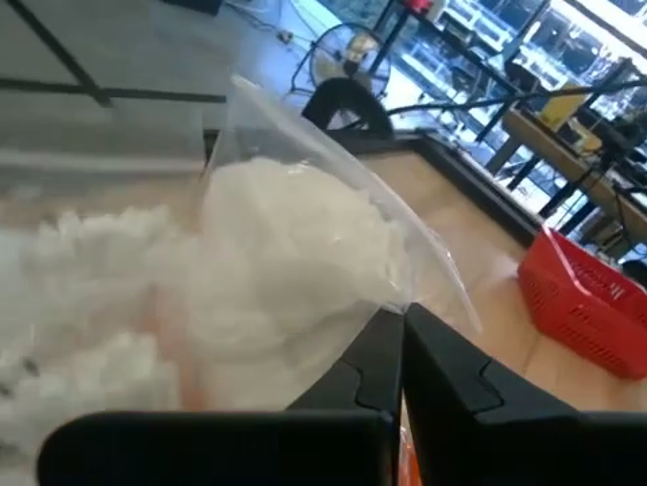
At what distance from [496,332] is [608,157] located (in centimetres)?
157.7

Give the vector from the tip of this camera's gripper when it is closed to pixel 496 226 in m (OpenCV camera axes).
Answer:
(0.193, -0.041, 0.413)

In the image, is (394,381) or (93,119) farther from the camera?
(93,119)

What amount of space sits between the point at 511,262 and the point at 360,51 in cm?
283.6

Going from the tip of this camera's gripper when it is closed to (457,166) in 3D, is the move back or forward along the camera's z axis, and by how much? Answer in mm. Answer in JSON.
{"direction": "forward", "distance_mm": 452}

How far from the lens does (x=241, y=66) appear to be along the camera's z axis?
2806 millimetres

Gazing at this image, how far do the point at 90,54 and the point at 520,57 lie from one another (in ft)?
10.796

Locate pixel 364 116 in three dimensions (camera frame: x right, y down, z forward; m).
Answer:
(0.046, -0.139, 0.480)

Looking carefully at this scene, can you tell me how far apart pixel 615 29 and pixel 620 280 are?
12.889ft

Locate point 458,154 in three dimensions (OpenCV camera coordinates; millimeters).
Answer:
(193, -125, 606)

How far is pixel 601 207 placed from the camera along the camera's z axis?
1.510 metres

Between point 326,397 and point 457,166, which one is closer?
point 326,397

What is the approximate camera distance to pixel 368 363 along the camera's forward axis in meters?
0.071

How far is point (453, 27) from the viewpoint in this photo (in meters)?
3.874

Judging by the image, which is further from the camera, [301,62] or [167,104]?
[301,62]

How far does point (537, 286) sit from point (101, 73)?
2065 mm

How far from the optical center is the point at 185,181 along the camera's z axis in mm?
286

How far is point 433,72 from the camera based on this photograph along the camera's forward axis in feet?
12.684

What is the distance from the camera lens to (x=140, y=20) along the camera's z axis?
2543mm

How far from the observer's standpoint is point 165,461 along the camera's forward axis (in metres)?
0.035

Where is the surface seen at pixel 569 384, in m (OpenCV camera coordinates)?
(0.197, 0.113, 0.330)

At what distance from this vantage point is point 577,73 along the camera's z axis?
347.3 cm

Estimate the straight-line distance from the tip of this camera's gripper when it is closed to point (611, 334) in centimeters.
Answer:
34.3

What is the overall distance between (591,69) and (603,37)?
0.839ft

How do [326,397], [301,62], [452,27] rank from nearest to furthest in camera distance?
[326,397], [301,62], [452,27]

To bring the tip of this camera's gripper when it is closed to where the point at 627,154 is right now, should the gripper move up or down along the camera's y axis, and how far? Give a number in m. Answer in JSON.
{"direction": "up", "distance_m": 0.346}

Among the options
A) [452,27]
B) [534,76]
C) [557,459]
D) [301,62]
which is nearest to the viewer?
[557,459]
